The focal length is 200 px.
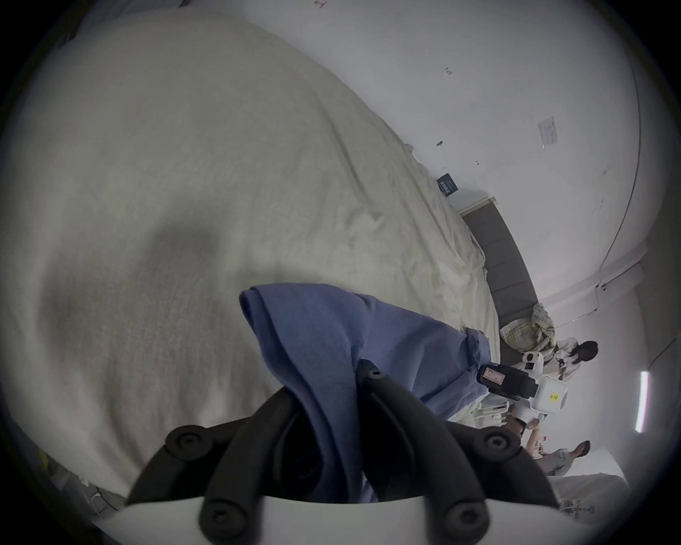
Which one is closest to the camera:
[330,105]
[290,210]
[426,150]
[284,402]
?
[284,402]

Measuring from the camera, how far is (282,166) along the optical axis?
18.0 cm

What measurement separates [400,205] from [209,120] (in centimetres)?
34.2

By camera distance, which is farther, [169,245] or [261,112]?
[261,112]

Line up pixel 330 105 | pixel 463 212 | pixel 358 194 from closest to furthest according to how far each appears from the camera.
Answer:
pixel 358 194 < pixel 330 105 < pixel 463 212

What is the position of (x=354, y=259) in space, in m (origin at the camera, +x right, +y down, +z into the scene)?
(0.015, -0.014, 0.215)

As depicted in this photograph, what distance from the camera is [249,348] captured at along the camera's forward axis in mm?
112

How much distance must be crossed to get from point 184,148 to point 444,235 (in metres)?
0.62

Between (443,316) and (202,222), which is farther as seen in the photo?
(443,316)

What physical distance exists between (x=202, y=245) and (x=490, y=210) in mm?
1563

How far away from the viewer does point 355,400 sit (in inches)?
3.01

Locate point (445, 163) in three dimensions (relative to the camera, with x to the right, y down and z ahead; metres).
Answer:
(0.645, -0.681, 1.024)

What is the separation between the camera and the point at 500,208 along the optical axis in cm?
125.0

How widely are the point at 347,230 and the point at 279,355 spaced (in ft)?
0.55

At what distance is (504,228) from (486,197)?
34.5cm

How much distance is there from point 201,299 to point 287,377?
7.2 centimetres

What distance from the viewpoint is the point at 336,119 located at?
322 millimetres

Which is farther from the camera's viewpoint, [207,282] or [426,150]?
[426,150]

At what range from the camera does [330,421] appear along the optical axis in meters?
0.07

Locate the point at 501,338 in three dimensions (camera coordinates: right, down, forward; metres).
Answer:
(0.828, 0.338, 0.791)

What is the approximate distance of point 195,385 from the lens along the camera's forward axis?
0.08 m

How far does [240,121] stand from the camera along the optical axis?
0.16m

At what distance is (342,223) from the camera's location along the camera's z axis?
21.8 centimetres
